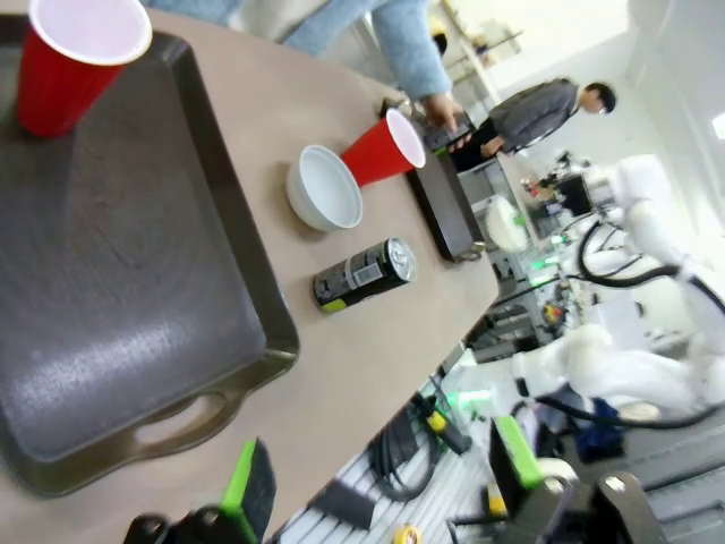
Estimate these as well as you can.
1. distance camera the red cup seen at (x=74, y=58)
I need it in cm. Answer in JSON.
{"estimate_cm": 18.7}
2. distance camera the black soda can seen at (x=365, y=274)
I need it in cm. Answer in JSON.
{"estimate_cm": 42.6}
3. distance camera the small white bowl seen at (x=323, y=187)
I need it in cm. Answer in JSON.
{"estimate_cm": 54.0}
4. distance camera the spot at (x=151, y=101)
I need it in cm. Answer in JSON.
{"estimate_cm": 37.0}
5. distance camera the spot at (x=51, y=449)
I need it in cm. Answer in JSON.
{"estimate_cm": 20.6}
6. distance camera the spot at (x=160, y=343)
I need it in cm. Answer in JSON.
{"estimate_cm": 31.1}
